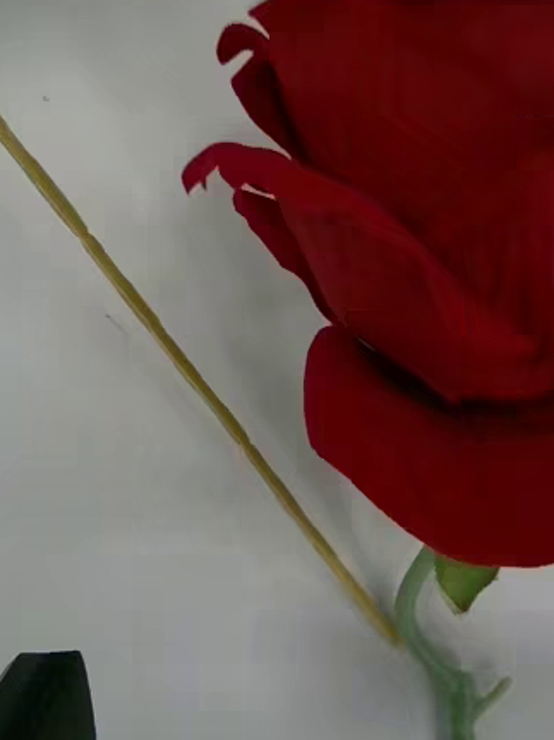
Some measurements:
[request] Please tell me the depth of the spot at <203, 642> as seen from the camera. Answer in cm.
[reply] 16 cm
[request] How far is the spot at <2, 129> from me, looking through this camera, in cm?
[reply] 15 cm
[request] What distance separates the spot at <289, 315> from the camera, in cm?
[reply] 14 cm
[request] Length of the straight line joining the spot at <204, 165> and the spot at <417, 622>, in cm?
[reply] 11 cm
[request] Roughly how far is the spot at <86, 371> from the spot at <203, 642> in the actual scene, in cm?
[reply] 7 cm
